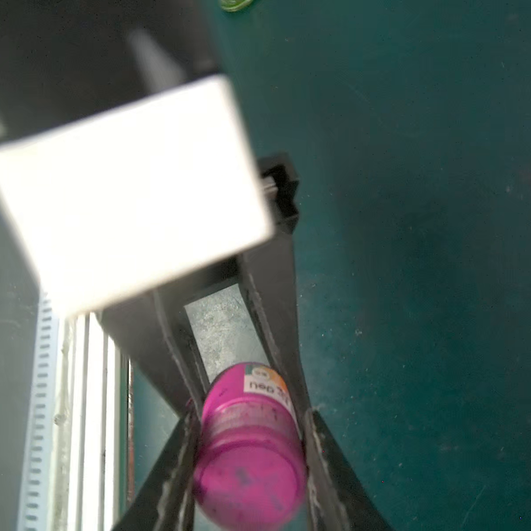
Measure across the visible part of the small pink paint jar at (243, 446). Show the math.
True size ≈ 2.9 cm
Edge pixels: (198, 446), (302, 446)
Apparent size = 302 - 198 = 104 px
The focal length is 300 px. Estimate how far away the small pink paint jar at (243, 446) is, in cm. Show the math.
Depth = focal length × true size / apparent size = 300 × 2.9 / 104 = 8.4 cm
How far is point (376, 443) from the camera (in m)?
0.256
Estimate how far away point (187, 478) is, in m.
0.081
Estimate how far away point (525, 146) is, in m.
0.271
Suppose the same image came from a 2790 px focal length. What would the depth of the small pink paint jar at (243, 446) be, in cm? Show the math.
Depth = focal length × true size / apparent size = 2790 × 2.9 / 104 = 77.8 cm
